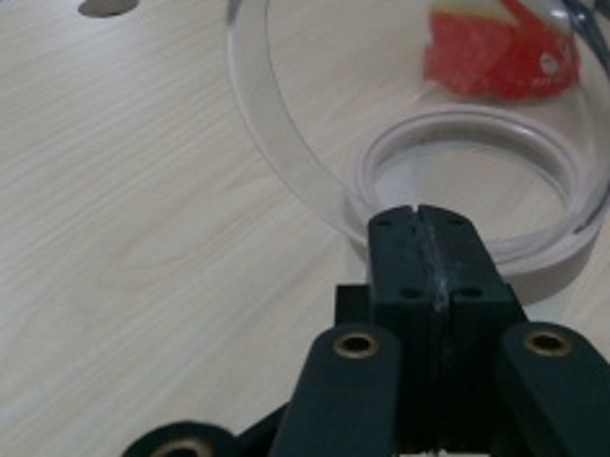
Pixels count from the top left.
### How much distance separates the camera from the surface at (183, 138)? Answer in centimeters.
35 centimeters from the camera.

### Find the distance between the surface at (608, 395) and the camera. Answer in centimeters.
The depth is 6 centimeters.

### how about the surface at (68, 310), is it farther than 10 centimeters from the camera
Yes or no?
yes

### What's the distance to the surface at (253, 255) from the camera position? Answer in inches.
Somewhere near 11 inches.

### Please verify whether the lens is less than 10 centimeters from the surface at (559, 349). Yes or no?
yes

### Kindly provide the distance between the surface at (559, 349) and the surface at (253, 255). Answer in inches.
About 8 inches apart.

